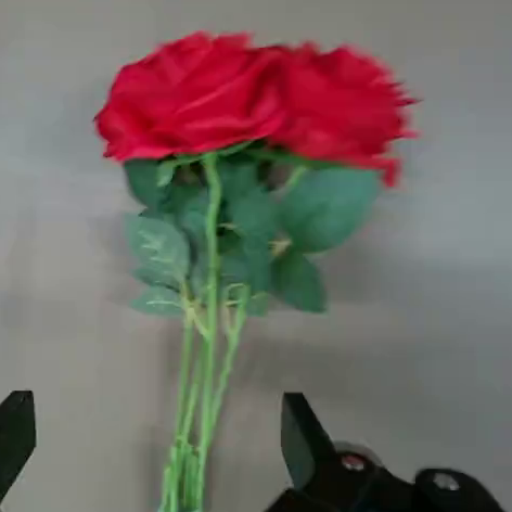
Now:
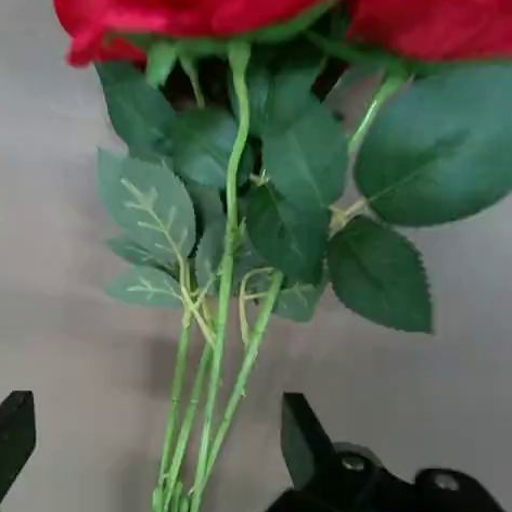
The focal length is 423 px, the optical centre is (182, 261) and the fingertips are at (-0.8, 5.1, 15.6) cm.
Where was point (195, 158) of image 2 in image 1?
[189, 214]
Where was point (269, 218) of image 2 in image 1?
[236, 250]
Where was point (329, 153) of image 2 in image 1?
[265, 210]
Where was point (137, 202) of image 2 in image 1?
[150, 244]
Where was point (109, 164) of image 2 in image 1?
[132, 221]
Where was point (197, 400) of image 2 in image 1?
[199, 380]
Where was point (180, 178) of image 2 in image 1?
[179, 227]
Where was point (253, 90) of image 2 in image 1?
[221, 173]
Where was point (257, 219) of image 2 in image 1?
[229, 251]
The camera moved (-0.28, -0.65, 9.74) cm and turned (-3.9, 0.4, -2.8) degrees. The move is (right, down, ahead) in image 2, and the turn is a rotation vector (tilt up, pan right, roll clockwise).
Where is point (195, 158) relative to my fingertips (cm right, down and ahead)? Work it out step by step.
In image 1: (189, 214)
Lens distortion: small
With the camera's turn undone = (189, 214) rotated by (3.9, -0.4, 2.8) degrees = (189, 185)
Shift in y = 185 − 158 = 27 px
Pixels from centre = 185 − 261 = -76 px
Depth = (focal length × move down − pixels from centre × move ahead) / shift = (423 × (-0.65) − (-76) × 9.74) / 27 = (-274.95 − (-740.24)) / 27 = 465.29 / 27 = 17.2 cm
Right of the camera = (x − centre x) × depth / focal length = (195 − 182) × 17.2 / 423 = 0.5 cm
Down from the camera = (y − centre y) × depth / focal length = (158 − 261) × 17.2 / 423 = -4.2 cm
From the fingertips = (right, down, depth) − fingertips = (0.5, -4.2, 17.2) − (-0.8, 5.1, 15.6) = (1.3, -9.3, 1.6) cm
Would the fingertips close on that exact spot? no
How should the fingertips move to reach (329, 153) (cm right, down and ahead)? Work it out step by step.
In image 1: (265, 210)
Lens distortion: small
With the camera's turn undone = (265, 210) rotated by (3.9, -0.4, 2.8) degrees = (266, 185)
Shift in x = 266 − 329 = -63 px
Pixels from centre = 266 − 182 = 84 px
Depth = (focal length × move right − pixels from centre × move ahead) / shift = (423 × (-0.28) − 84 × 9.74) / (-63) = (-118.44 − 818.16) / (-63) = -936.6 / (-63) = 14.9 cm
Right of the camera = (x − centre x) × depth / focal length = (329 − 182) × 14.9 / 423 = 5.2 cm
Down from the camera = (y − centre y) × depth / focal length = (153 − 261) × 14.9 / 423 = -3.8 cm
From the fingertips = (right, down, depth) − fingertips = (5.2, -3.8, 14.9) − (-0.8, 5.1, 15.6) = (6.0, -8.9, -0.7) cm
Would the fingertips close on that exact spot? no
